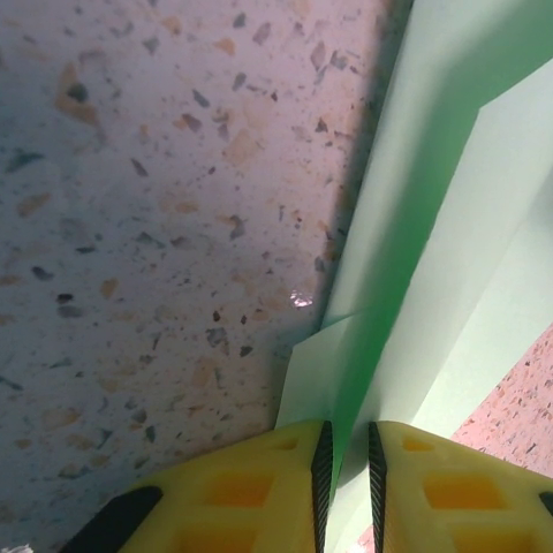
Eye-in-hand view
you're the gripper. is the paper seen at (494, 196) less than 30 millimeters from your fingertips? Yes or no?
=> no
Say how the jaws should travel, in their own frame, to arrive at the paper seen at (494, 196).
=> right: 31 millimeters, up: 44 millimeters, forward: 29 millimeters
